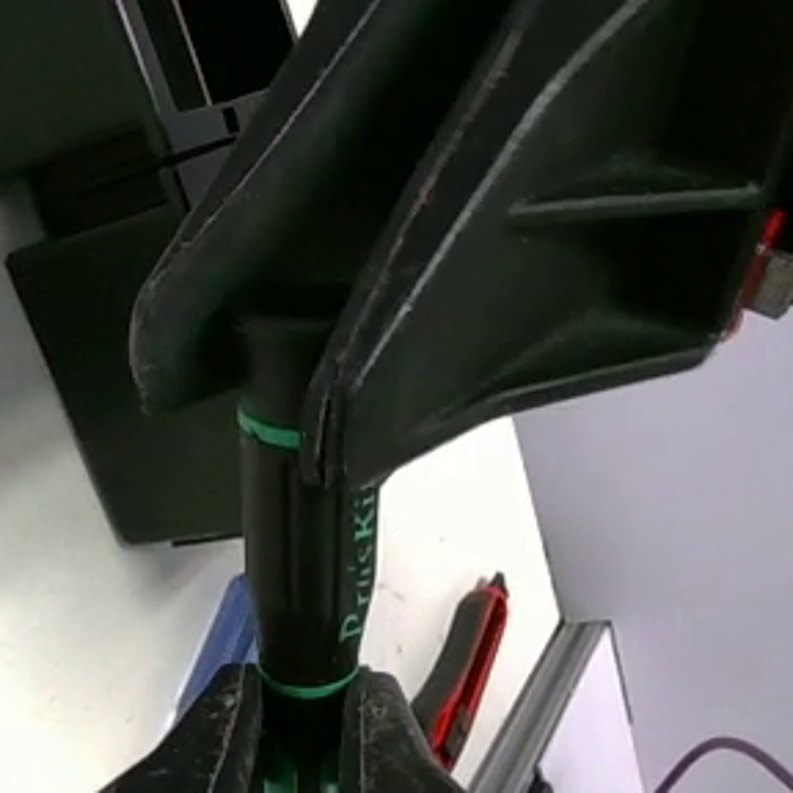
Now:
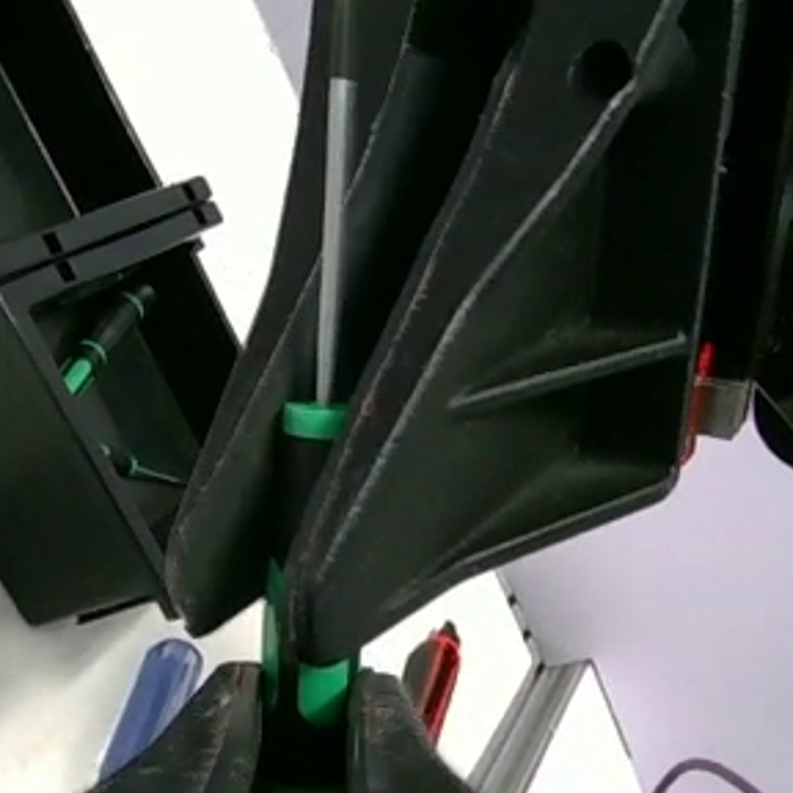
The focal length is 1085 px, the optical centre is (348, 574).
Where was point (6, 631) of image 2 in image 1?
[100, 549]
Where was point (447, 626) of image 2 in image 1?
[497, 577]
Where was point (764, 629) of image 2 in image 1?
[791, 612]
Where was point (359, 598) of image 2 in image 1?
moved
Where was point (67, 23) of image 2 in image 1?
out of view
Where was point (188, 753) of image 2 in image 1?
on the gripper
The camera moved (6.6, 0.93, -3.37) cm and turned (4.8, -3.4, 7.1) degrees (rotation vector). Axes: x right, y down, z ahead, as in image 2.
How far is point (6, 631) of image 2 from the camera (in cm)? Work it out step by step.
Match in image 1: (100, 549)
Lens distortion: small
Corrected for the turn = (100, 549) rotated by (-4.8, 3.4, -7.1) degrees = (171, 666)
Parallax in x = 171 - 6 = 165 px
Pixels from centre = 171 - 348 = -177 px
Depth = (focal length * move right - pixels from centre * move ahead) / parallax = (1085 * 6.6 - (-177) * (-3.37)) / 165 = (7161 - 596.49) / 165 = 6564.51 / 165 = 39.8 cm
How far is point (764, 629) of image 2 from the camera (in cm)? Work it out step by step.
Match in image 1: (791, 612)
Lens distortion: small
Corrected for the turn = (791, 612) rotated by (-4.8, 3.4, -7.1) degrees = (877, 644)
Parallax in x = 877 - 764 = 113 px
Pixels from centre = 877 - 348 = 529 px
Depth = (focal length * move right - pixels from centre * move ahead) / parallax = (1085 * 6.6 - 529 * (-3.37)) / 113 = (7161 - (-1782.73)) / 113 = 8943.73 / 113 = 79.1 cm
